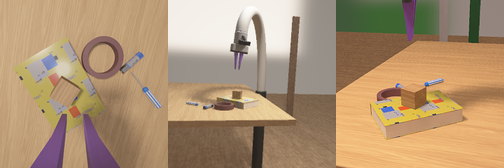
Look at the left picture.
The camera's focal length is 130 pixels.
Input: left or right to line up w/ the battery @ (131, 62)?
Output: right
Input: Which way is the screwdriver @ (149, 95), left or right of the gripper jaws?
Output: right
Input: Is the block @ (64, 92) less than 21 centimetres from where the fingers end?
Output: Yep
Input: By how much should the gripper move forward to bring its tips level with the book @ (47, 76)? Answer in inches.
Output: 6.4
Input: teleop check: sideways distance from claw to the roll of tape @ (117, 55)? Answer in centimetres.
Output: right 10.5
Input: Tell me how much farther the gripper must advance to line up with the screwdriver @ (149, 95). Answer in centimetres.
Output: 20.6
